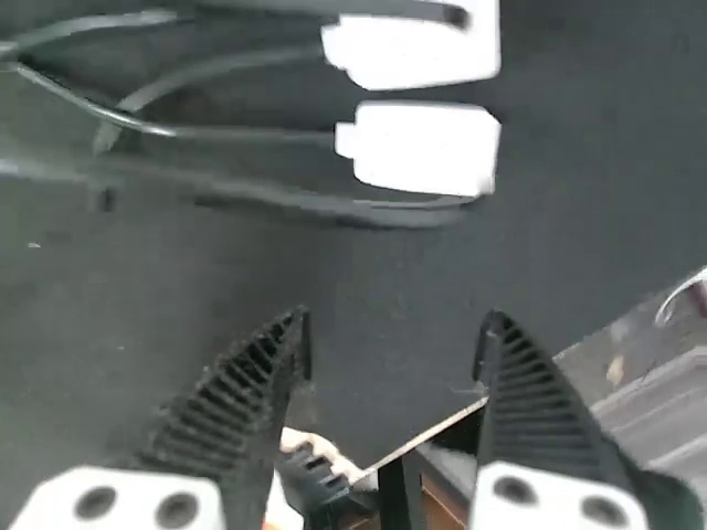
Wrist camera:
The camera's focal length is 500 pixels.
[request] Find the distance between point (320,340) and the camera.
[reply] about 0.248 metres
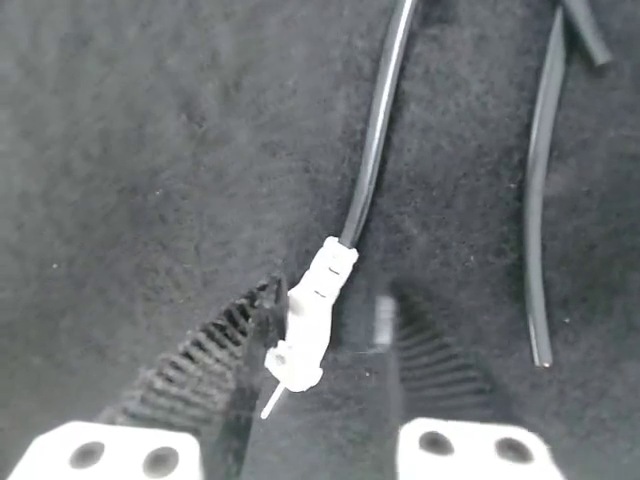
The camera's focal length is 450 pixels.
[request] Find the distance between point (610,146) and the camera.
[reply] about 0.100 metres
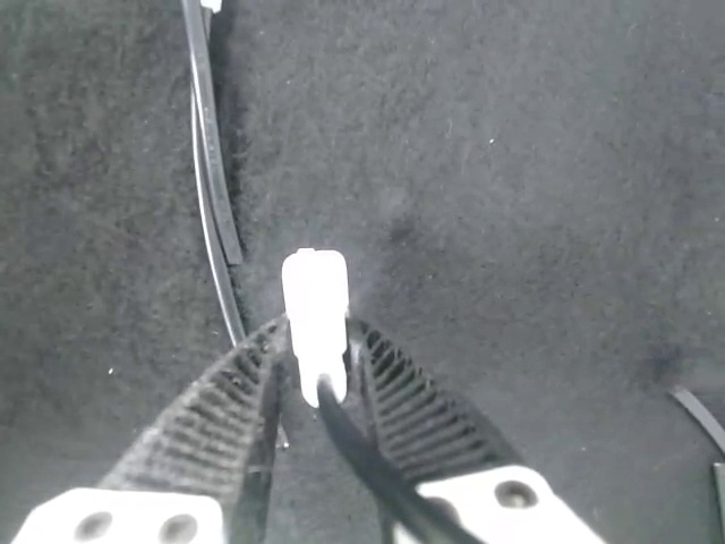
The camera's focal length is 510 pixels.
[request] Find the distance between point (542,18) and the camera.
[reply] about 0.144 metres
